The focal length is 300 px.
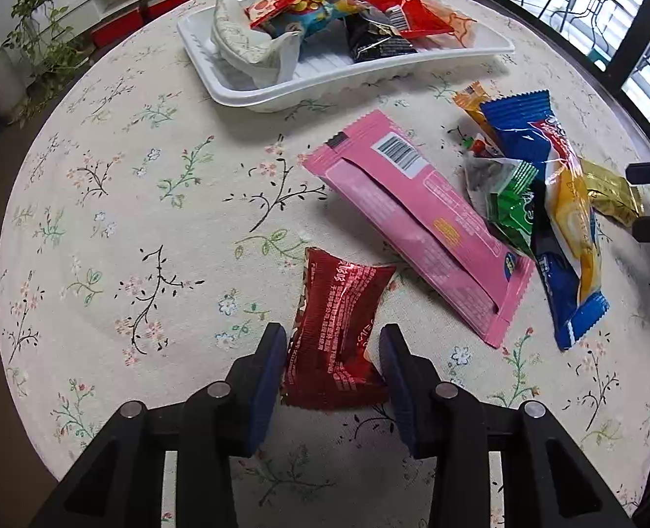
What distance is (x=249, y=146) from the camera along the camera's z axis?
165 mm

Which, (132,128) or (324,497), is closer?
(324,497)

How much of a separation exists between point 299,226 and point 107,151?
15.9cm

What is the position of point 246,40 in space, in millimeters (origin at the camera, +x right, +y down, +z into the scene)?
(-53, -146, 154)

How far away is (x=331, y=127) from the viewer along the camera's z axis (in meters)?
0.169

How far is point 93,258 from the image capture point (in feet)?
0.450

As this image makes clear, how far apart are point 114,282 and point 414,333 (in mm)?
153

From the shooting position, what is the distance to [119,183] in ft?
0.511

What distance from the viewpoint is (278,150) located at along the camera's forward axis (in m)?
0.163

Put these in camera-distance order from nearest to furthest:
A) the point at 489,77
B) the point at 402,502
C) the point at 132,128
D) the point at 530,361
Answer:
the point at 402,502 < the point at 530,361 < the point at 132,128 < the point at 489,77

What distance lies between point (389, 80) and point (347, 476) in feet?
0.795

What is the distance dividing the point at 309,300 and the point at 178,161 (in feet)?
0.395

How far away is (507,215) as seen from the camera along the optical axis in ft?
0.395

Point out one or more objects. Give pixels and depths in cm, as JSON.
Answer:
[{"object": "blue-and-yellow cake packet", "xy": [561, 207], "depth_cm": 11.1}, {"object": "dark red snack packet", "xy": [336, 329], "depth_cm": 11.1}, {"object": "long pink packet", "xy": [419, 224], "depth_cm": 11.4}]

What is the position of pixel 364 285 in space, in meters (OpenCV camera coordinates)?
(0.015, 0.008, 0.115)

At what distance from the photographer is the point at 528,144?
0.383ft

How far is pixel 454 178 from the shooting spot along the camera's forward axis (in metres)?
0.156

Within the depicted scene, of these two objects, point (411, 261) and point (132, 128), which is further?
point (132, 128)
